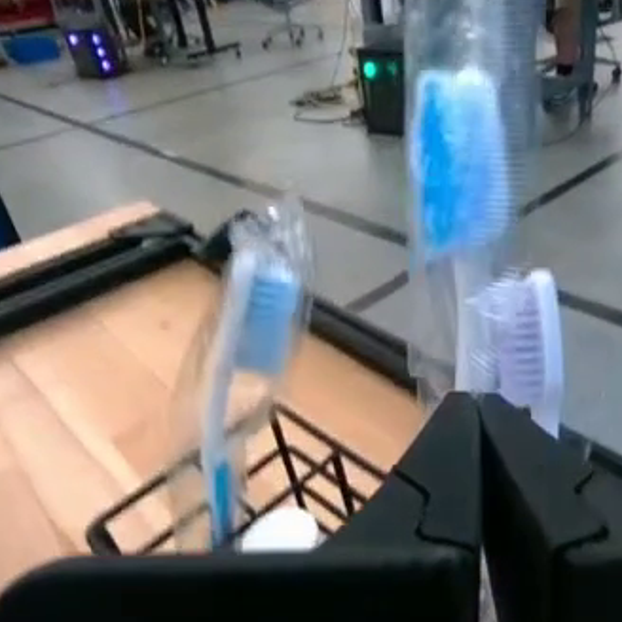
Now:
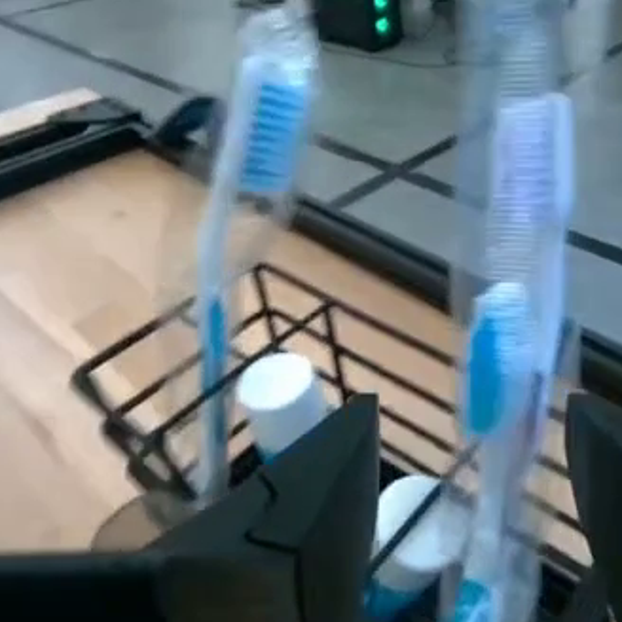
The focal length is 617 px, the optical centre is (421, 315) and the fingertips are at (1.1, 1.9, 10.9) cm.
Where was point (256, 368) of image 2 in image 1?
[265, 523]
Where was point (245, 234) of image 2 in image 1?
[242, 402]
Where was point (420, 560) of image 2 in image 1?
out of view
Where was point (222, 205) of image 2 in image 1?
[221, 379]
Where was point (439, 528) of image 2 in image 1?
out of view
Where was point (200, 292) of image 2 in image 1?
[203, 454]
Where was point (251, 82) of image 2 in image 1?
[244, 275]
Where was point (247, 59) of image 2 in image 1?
[242, 254]
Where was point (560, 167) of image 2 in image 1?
[547, 342]
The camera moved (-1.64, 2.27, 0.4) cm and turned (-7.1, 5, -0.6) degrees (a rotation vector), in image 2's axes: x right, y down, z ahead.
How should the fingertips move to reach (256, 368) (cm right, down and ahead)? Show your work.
In image 1: (265, 523)
Lens distortion: small
Corrected for the turn = (265, 523) rotated by (7.1, -5, 0.6) degrees = (211, 443)
Parallax in y = 443 - 368 = 75 px
Pixels from centre = 443 - 315 = 128 px
Depth = (focal length * move down - pixels from centre * move ahead) / parallax = (617 * 2.27 - 128 * 0.4) / 75 = (1400.59 - 51.2) / 75 = 1349.39 / 75 = 18.0 cm
Right of the camera = (x - centre x) * depth / focal length = (256 - 421) * 18.0 / 617 = -4.8 cm
Down from the camera = (y - centre y) * depth / focal length = (368 - 315) * 18.0 / 617 = 1.5 cm
Offset = (right, down, depth) - fingertips = (-4.8, 1.5, 18.0) - (1.1, 1.9, 10.9) = (-5.9, -0.4, 7.1) cm
Would the fingertips close on that exact spot? no
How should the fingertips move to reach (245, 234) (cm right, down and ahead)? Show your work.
In image 1: (242, 402)
Lens distortion: small
Corrected for the turn = (242, 402) rotated by (7.1, -5, 0.6) degrees = (183, 324)
Parallax in y = 324 - 234 = 90 px
Pixels from centre = 324 - 315 = 9 px
Depth = (focal length * move down - pixels from centre * move ahead) / parallax = (617 * 2.27 - 9 * 0.4) / 90 = (1400.59 - 3.6) / 90 = 1396.99 / 90 = 15.5 cm
Right of the camera = (x - centre x) * depth / focal length = (245 - 421) * 15.5 / 617 = -4.4 cm
Down from the camera = (y - centre y) * depth / focal length = (234 - 315) * 15.5 / 617 = -2.0 cm
Offset = (right, down, depth) - fingertips = (-4.4, -2.0, 15.5) - (1.1, 1.9, 10.9) = (-5.5, -3.9, 4.6) cm
Would the fingertips close on that exact spot? no
